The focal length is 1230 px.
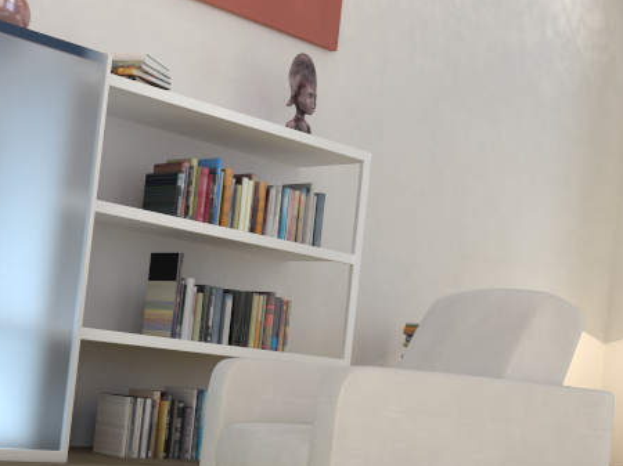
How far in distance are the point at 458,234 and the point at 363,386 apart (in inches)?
146

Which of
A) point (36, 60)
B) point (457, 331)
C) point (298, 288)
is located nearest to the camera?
point (457, 331)

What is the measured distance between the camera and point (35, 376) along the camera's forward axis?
13.1 ft

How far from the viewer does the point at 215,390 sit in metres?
3.75

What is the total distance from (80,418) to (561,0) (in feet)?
13.3

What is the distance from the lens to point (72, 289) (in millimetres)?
4106

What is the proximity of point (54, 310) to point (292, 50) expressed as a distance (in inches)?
86.7

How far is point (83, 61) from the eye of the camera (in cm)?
416

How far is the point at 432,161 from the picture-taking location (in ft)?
21.4

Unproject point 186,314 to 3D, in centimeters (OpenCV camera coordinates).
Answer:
(-49, 32, 480)

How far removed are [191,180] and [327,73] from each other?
136cm

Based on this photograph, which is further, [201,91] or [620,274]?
[620,274]

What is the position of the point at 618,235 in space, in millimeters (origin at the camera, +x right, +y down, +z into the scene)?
(1934, 20, 7771)

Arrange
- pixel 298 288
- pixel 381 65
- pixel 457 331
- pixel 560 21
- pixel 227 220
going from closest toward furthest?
pixel 457 331
pixel 227 220
pixel 298 288
pixel 381 65
pixel 560 21

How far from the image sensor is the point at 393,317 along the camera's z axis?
6.29 metres

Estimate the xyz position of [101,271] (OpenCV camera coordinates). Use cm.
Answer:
(-86, 16, 501)

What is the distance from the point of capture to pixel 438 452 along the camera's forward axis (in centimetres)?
311

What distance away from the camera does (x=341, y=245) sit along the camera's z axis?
6.02 m

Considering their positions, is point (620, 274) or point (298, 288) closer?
point (298, 288)

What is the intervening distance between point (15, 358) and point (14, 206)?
491 mm

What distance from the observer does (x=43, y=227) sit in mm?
4030

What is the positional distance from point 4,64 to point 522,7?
390cm

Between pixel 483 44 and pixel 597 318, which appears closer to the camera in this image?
pixel 483 44
